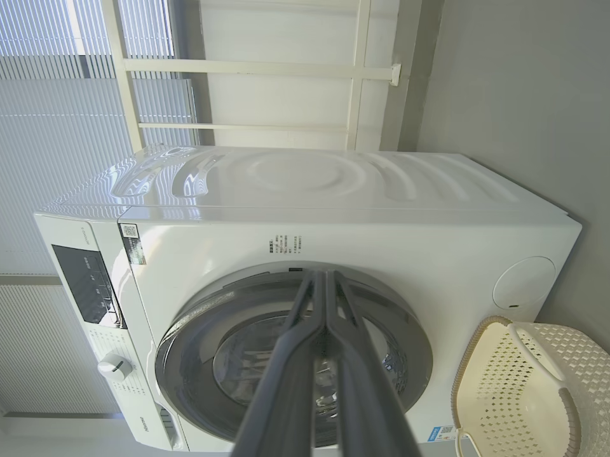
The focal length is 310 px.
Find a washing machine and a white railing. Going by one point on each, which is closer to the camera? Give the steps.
Washing machine: at (190, 237), depth ≈ 41.6 cm
White railing: at (354, 72), depth ≈ 106.3 cm
Depths: 41.6 < 106.3
Answer: washing machine
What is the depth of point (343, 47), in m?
1.142
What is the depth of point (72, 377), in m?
1.921
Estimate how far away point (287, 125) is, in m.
1.202
